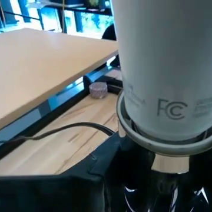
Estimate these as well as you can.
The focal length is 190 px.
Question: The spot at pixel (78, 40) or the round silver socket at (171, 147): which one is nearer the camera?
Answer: the round silver socket at (171, 147)

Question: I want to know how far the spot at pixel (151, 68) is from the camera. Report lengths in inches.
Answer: roughly 2.3 inches

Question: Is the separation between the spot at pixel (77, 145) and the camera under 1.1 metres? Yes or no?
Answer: yes

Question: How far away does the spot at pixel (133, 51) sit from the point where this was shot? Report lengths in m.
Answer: roughly 0.060 metres

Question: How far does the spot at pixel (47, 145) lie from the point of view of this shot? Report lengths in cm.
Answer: roughly 54.3 centimetres

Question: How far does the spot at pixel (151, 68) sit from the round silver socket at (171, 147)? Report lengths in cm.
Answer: roughly 3.2 centimetres

